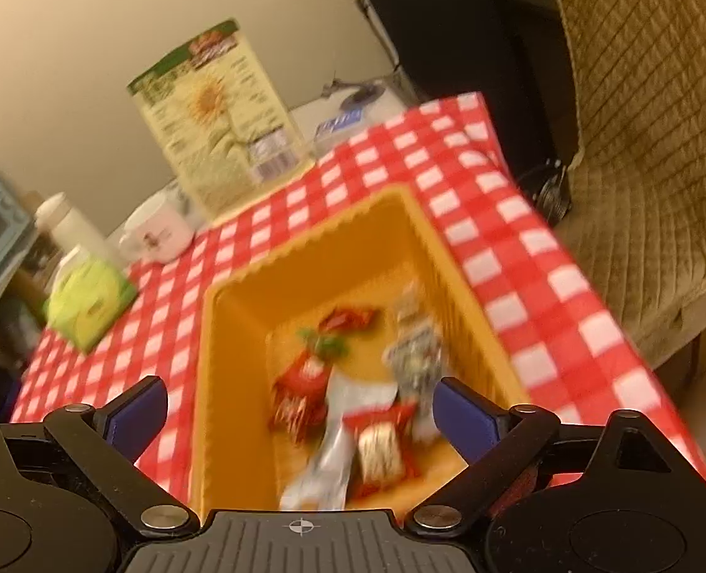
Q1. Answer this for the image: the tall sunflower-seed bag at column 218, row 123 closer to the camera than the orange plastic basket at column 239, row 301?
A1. No.

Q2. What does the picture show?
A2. A gripper is over an orange-yellow basket of wrapped items on a red and white checked tablecloth, with a mug, a sunflower-printed bag and a chair nearby.

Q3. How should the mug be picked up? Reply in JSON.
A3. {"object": "mug", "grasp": "by the handle or rim", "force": "gentle", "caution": "keep it upright in case it holds liquid"}

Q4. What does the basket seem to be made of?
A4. Plastic

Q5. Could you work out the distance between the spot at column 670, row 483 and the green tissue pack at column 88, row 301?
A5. 69.5 cm.

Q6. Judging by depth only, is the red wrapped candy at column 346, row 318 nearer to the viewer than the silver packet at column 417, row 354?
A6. No.

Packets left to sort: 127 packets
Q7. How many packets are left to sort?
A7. 127 packets

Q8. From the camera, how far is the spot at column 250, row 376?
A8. 39.8 cm.

